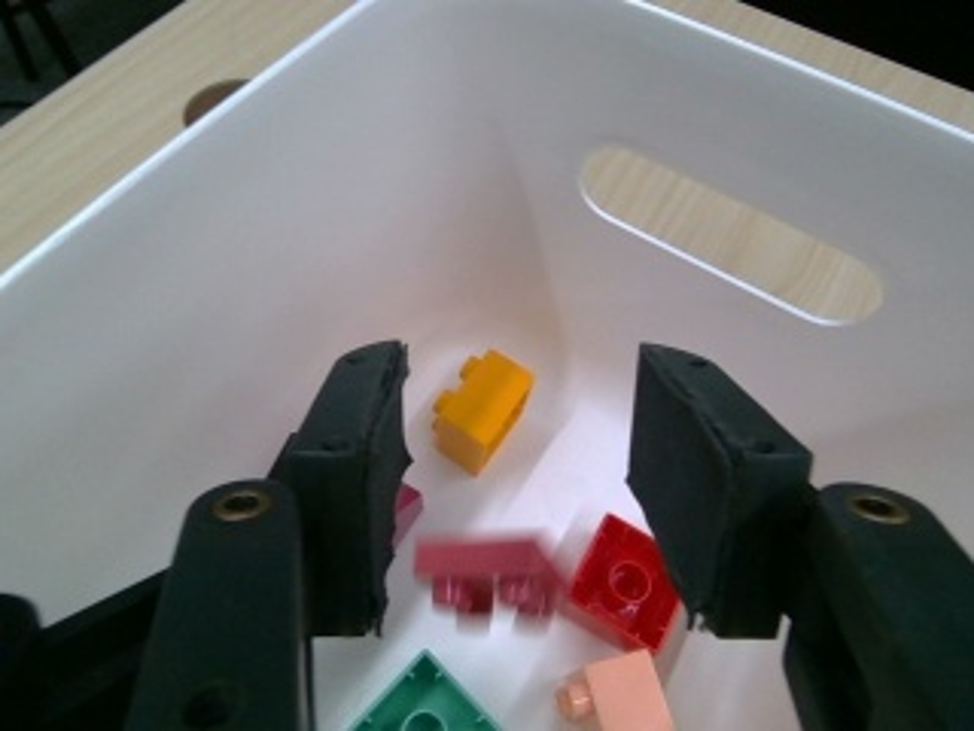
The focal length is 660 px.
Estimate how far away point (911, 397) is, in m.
0.176
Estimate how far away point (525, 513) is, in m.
0.235
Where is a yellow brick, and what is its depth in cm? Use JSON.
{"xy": [482, 409], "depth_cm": 21.9}
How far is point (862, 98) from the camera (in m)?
0.131
